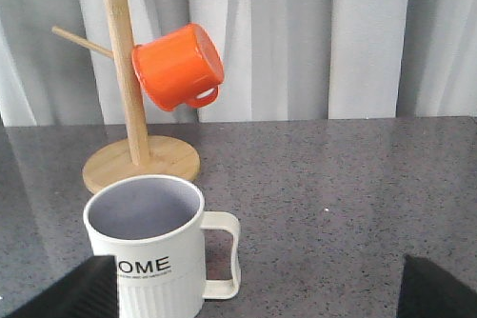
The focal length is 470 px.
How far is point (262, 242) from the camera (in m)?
0.446
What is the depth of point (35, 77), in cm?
62.9
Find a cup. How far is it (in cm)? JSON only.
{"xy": [146, 220], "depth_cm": 38.4}
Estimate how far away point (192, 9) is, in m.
0.590
